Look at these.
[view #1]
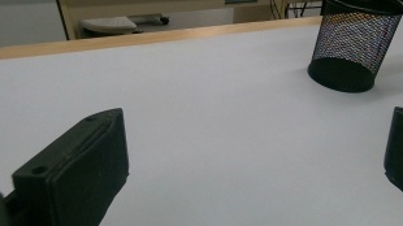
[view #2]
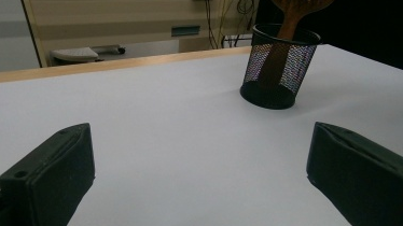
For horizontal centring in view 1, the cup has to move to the left.
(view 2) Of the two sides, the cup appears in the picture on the right.
